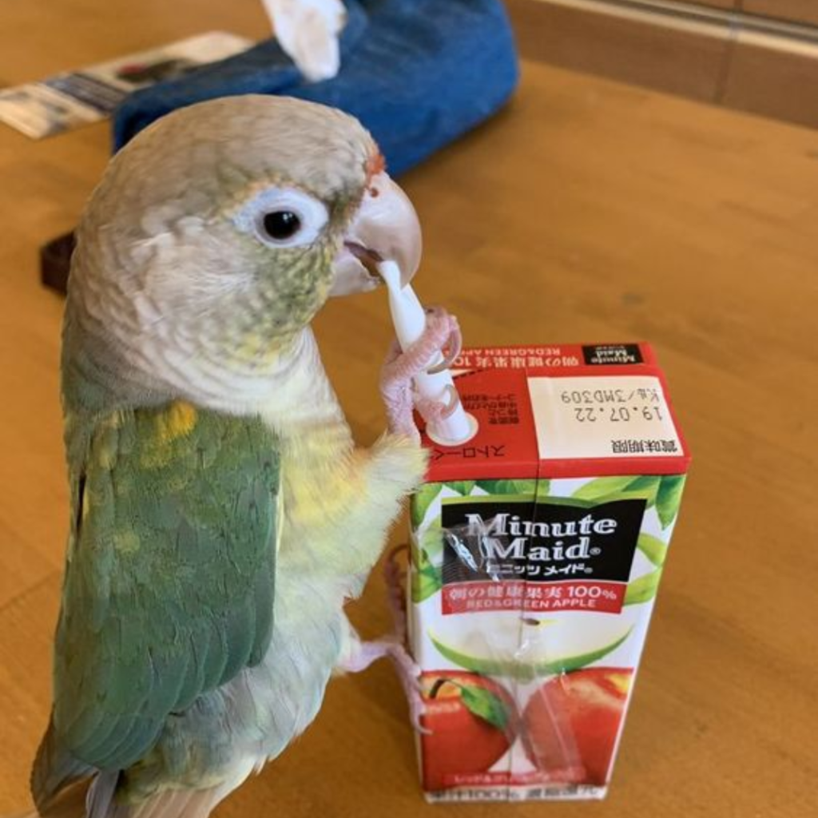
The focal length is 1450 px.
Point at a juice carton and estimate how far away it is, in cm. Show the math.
Position in the image: (540, 566)
Opposite edges: (498, 798), (582, 347)
Size in the image = √((582 - 498)² + (798 - 347)²) = 459 px
Actual size ≈ 9.8 cm
Depth = focal length × actual size / size in the image = 1450 × 9.8 / 459 = 31.0 cm
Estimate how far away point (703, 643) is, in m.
0.362
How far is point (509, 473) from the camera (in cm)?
29.0
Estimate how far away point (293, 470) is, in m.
0.303
